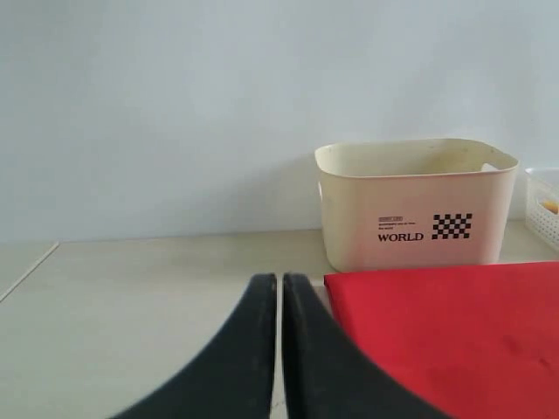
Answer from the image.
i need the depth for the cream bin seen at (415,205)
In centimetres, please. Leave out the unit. 53
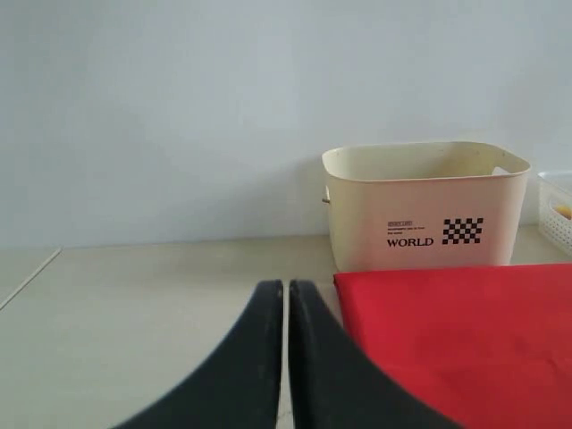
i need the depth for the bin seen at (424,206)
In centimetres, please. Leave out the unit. 53
